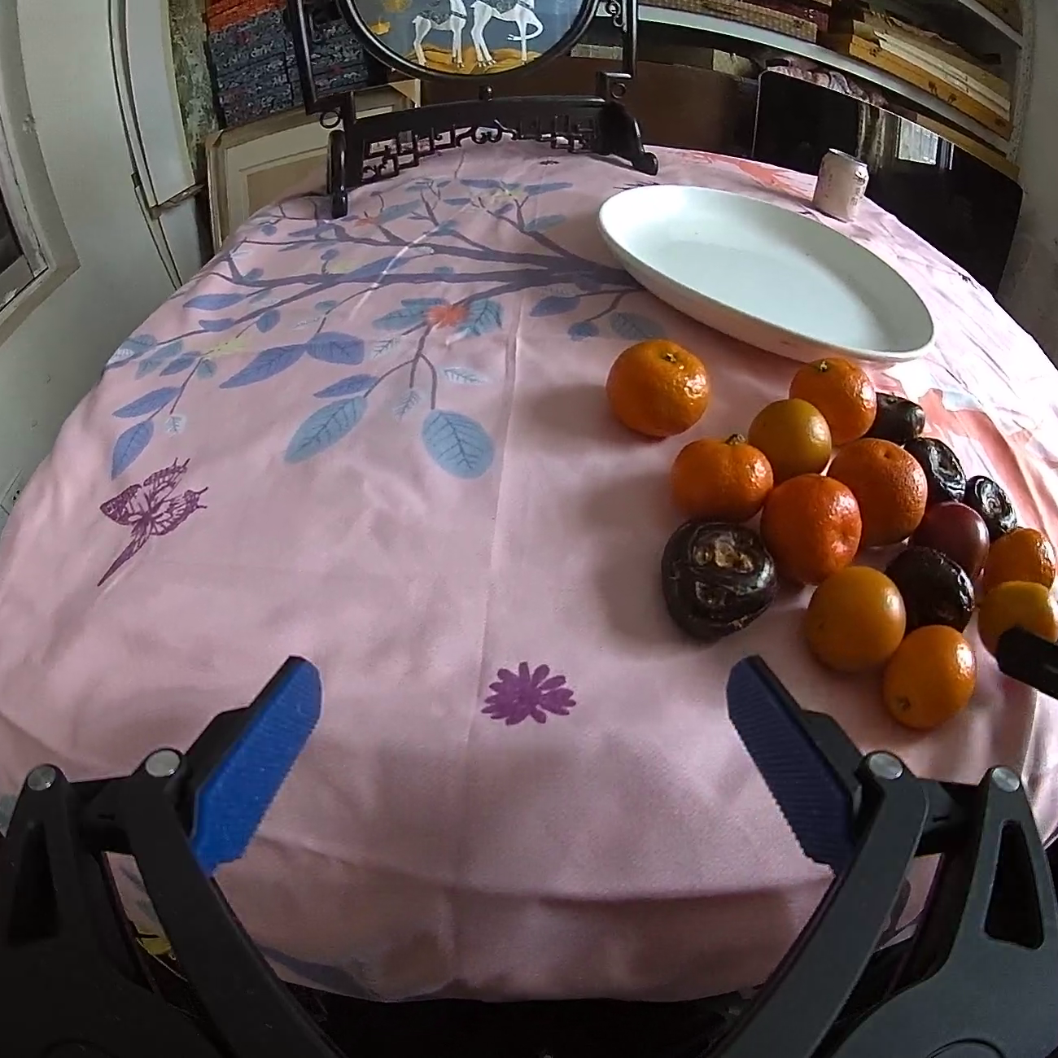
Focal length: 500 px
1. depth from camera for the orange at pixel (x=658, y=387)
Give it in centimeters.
19.2 cm
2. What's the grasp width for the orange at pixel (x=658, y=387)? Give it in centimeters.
4.3 cm
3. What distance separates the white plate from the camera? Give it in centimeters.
30.7 cm
